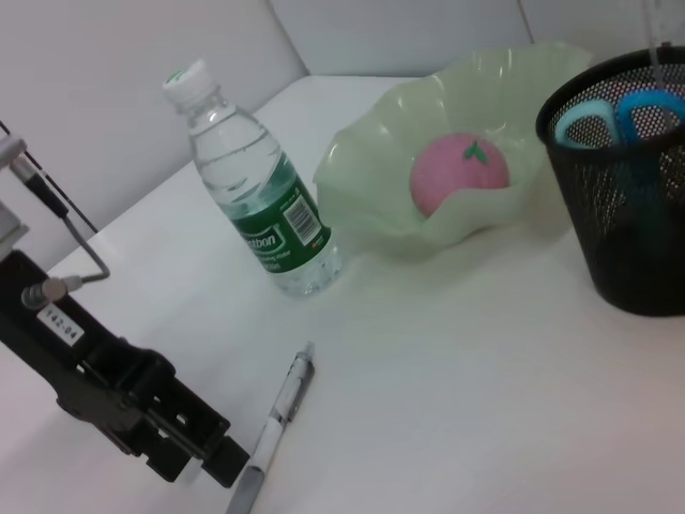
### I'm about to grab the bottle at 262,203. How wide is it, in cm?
5.8 centimeters

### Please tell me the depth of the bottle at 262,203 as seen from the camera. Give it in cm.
43.7 centimeters

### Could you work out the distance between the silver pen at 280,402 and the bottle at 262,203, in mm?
132 millimeters

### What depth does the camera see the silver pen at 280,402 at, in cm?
39.6 centimeters

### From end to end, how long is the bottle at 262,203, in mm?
178 millimeters

